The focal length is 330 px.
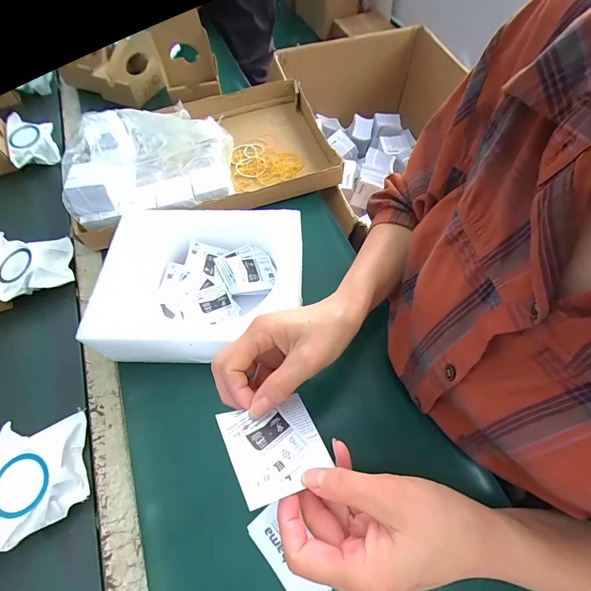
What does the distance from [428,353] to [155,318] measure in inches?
11.92

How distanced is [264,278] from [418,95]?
95.4cm

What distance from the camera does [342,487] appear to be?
0.216m

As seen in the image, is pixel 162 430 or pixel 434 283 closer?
pixel 434 283

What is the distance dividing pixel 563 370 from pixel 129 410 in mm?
411

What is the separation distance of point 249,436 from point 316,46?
83.5cm

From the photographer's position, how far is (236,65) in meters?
0.653

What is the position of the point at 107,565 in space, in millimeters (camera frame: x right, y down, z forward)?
(-180, 259, 316)

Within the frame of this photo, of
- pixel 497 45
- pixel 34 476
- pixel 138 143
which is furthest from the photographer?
pixel 138 143

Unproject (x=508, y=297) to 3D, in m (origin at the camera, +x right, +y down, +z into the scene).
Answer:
(0.141, 0.001, 0.215)

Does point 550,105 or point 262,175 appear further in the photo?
point 262,175

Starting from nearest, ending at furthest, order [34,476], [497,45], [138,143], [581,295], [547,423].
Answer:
[581,295] < [547,423] < [497,45] < [34,476] < [138,143]

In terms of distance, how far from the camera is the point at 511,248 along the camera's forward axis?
217 mm

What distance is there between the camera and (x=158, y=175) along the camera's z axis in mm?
451

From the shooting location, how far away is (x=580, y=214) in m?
0.171

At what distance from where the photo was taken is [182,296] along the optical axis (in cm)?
40.0

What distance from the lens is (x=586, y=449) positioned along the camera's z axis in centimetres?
18.4

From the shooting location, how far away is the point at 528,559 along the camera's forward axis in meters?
0.201

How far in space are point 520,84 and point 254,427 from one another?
0.284 m

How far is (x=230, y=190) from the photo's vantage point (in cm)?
49.3

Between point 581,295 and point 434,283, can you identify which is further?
point 434,283

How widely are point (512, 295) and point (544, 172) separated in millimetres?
76

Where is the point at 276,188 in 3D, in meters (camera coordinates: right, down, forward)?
(-0.028, -0.162, 0.496)
